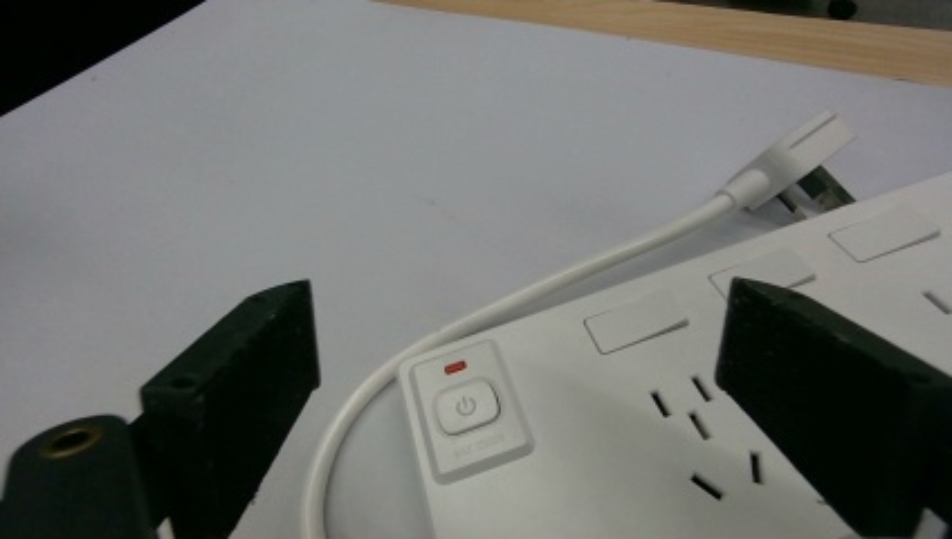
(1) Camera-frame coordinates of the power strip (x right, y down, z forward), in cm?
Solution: [3.0, 4.7, 13.3]
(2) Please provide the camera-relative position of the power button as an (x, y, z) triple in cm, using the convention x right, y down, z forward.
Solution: [-0.2, 4.0, 14.4]
